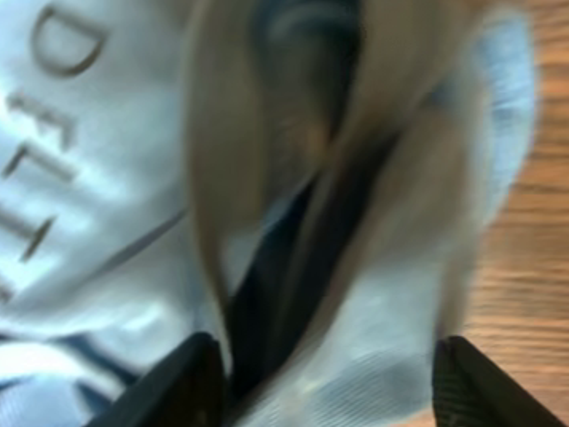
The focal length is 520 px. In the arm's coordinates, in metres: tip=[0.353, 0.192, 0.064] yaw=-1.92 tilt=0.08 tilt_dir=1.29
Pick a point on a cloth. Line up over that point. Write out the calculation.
Cloth: at (144, 164)
Going straight down, the gripper lands at: (331, 301)
Gap right in the image ≈ -0.042 m
Gap up in the image ≈ 0.026 m
Image right, in the arm's axes = (cos(yaw), sin(yaw)) = (cos(-1.92), sin(-1.92)) = (-0.342, -0.940)
Image up, in the arm's axes = (-sin(yaw), cos(yaw)) = (0.940, -0.342)
Move = gap right × image right + gap up × image up = -0.042 × (-0.342, -0.940) + 0.026 × (0.940, -0.342) = (0.039, 0.031) m
New position = tip + move = (0.353, 0.192) + (0.039, 0.031) = (0.392, 0.223) m
Distance to move = √(0.039² + 0.031²) = 0.050 m
Lined up before the move (within 0.02 m)? 0.050 ≥ 0.02, so no
